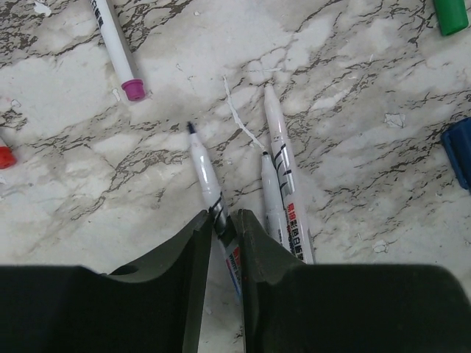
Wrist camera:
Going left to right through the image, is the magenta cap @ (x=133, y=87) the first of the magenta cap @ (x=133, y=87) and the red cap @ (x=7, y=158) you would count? no
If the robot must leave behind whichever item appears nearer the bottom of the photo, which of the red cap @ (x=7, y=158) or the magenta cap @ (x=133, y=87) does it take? the magenta cap
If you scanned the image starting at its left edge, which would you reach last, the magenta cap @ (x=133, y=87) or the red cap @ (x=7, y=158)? the magenta cap
